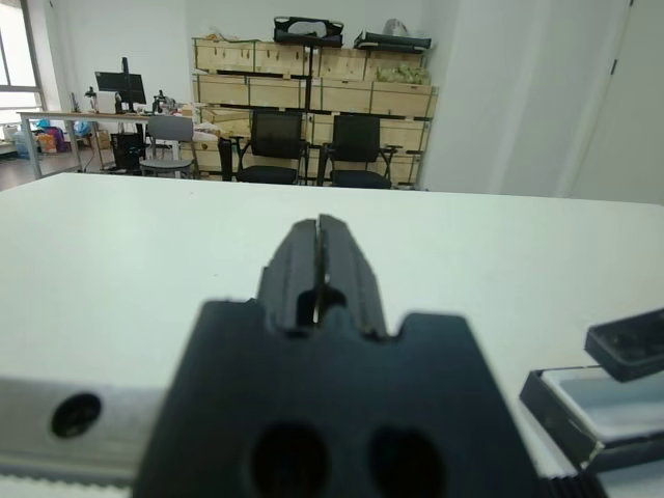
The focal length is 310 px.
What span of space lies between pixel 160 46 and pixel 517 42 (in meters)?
3.56

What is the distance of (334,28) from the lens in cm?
283.9

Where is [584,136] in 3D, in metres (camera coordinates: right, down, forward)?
(2.245, -0.962, 2.517)

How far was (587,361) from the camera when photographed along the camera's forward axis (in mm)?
213

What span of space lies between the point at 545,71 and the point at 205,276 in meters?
3.26

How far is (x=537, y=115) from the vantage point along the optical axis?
8.383 ft

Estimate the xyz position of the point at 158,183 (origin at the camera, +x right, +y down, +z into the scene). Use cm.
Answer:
(-32.6, -14.0, 62.9)

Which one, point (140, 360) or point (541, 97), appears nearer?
point (140, 360)

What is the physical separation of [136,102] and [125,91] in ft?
0.49

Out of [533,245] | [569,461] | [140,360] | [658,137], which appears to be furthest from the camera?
[658,137]

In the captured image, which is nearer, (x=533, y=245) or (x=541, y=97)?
(x=533, y=245)

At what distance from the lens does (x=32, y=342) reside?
20.0cm

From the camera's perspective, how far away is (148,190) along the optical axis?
57.0 centimetres

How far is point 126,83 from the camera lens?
3.31 meters

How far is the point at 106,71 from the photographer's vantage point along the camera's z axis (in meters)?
3.26

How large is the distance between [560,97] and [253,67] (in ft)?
8.76

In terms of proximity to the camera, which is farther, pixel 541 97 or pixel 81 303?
pixel 541 97

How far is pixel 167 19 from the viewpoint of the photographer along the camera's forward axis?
3.28 m

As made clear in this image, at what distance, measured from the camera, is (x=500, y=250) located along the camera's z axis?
40.2 centimetres

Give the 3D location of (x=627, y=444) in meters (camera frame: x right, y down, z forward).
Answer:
(0.148, 0.092, 0.137)

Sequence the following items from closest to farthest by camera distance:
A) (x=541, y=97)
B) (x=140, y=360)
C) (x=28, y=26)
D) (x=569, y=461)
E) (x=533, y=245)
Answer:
1. (x=569, y=461)
2. (x=140, y=360)
3. (x=533, y=245)
4. (x=541, y=97)
5. (x=28, y=26)

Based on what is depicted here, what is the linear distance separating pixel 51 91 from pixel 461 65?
482.3 cm

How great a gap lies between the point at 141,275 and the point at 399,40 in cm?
337.9
